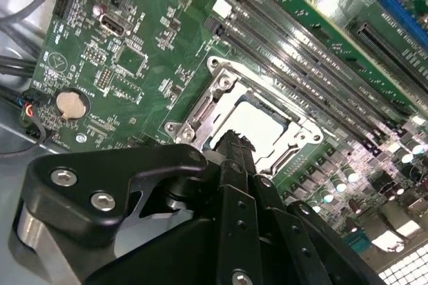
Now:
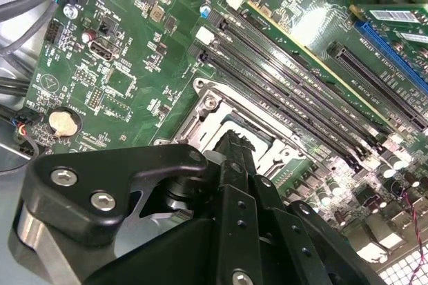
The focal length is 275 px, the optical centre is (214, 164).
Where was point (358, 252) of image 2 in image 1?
[374, 241]
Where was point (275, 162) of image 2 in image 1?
[289, 146]
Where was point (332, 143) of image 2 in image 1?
[349, 126]
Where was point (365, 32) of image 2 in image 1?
[388, 6]
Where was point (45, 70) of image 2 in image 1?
[53, 48]
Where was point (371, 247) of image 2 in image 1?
[387, 235]
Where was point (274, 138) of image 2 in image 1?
[289, 120]
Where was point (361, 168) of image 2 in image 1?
[379, 152]
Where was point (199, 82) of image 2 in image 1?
[213, 61]
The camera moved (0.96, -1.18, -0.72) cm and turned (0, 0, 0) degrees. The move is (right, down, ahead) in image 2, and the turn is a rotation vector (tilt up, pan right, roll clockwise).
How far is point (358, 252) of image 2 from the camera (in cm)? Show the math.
Same point in image 1: (374, 241)
Lens distortion: small
Corrected for the turn = (374, 241) rotated by (0, 0, 0) degrees = (374, 241)
Disparity in x = 374 - 358 = 16 px
Pixels from centre = 374 - 214 = 160 px
Depth = (focal length * move right - pixels from centre * move ahead) / disparity = (275 * 0.96 - 160 * (-0.72)) / 16 = (264 - (-115.2)) / 16 = 379.2 / 16 = 23.7 cm
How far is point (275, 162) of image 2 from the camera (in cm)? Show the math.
Same point in image 1: (289, 146)
Lens distortion: small
Corrected for the turn = (289, 146) rotated by (0, 0, 0) degrees = (289, 146)
Disparity in y = 146 - 162 = -16 px
Pixels from centre = 146 - 164 = -18 px
Depth = (focal length * move down - pixels from centre * move ahead) / disparity = (275 * (-1.18) - (-18) * (-0.72)) / (-16) = (-324.5 - 12.96) / (-16) = -337.46 / (-16) = 21.1 cm
